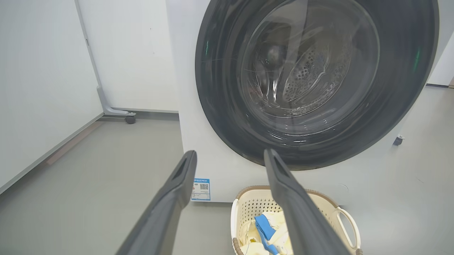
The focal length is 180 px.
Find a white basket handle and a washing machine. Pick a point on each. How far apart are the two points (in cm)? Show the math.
White basket handle: pixel (339, 209), depth: about 43.4 cm
Washing machine: pixel (303, 71), depth: about 41.2 cm
Gap across the image: about 35.5 cm
Depth gap = 43.4 - 41.2 = 2.2 cm
Distance = sqrt(gap across the image^2 + depth gap^2) = sqrt(35.5^2 + 2.2^2) = 35.6 cm
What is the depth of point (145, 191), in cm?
63.6
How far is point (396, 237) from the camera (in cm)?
50.7
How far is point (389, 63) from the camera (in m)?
0.332
